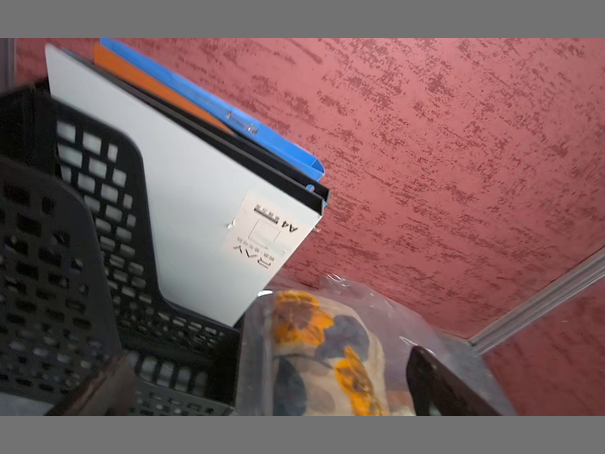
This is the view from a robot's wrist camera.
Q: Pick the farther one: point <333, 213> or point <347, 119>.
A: Point <333, 213>.
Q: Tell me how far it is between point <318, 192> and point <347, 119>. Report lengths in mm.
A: ~241 millimeters.
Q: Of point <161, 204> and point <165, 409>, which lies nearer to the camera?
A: Point <161, 204>.
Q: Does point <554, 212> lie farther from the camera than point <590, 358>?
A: No.
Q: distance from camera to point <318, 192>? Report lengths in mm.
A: ~243 millimeters.
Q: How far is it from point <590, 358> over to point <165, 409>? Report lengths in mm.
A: ~911 millimeters.
